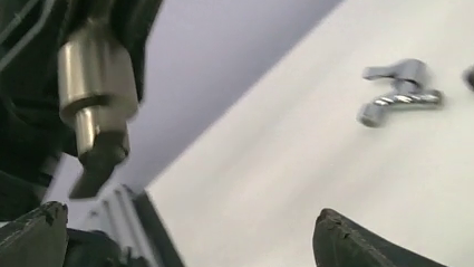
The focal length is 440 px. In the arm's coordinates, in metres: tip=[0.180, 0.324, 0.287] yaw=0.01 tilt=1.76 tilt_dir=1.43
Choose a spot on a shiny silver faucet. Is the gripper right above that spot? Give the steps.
Shiny silver faucet: at (400, 93)
Spot straight below the gripper: below the picture
Offset right in the picture ≈ 0.113 m
Offset up in the picture ≈ 0.323 m
Picture right, in the arm's axes = (cos(yaw), sin(yaw)) = (cos(0.01), sin(0.01)) = (1.000, 0.010)
Picture up, in the arm's axes = (-sin(yaw), cos(yaw)) = (-0.010, 1.000)
Move = offset right × picture right + offset up × picture up = 0.113 × (1.000, 0.010) + 0.323 × (-0.010, 1.000) = (0.110, 0.324) m
New position = tip + move = (0.180, 0.324) + (0.110, 0.324) = (0.290, 0.648) m
Distance to move = √(0.110² + 0.324²) = 0.342 m
Lined up (within 0.02 m)? 0.342 ≥ 0.02, so no
